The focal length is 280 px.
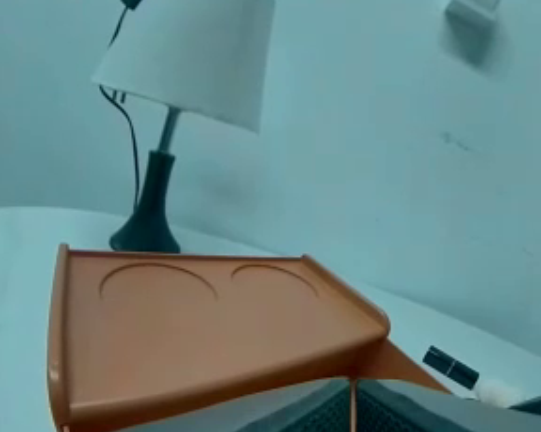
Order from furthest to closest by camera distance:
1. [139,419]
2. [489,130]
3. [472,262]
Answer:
[472,262]
[489,130]
[139,419]

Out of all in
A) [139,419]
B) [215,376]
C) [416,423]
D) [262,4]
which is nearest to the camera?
[416,423]

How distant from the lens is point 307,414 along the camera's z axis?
0.076 meters

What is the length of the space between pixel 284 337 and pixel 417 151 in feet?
1.373

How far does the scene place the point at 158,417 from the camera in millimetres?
124

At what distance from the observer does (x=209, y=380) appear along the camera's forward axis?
0.140 meters

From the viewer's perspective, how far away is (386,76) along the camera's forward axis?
0.447 meters

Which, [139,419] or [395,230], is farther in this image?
[395,230]

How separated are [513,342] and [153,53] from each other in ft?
2.741

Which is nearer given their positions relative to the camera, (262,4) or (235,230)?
(262,4)

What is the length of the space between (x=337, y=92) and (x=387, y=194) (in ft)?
0.663

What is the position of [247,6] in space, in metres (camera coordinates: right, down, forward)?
(-0.036, -0.228, 0.284)

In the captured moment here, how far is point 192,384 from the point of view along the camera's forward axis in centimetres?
13.5

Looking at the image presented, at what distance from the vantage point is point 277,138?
19.87 inches

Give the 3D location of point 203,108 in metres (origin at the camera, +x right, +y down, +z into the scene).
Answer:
(-0.068, -0.106, 0.282)

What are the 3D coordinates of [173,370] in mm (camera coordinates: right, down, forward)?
(-54, 79, 140)

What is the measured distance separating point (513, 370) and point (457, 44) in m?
0.587

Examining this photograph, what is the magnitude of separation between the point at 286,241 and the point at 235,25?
0.358 metres

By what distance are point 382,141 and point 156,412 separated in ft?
1.587

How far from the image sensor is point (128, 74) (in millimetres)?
266

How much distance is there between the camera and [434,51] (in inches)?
16.51

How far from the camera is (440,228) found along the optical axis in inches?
18.35
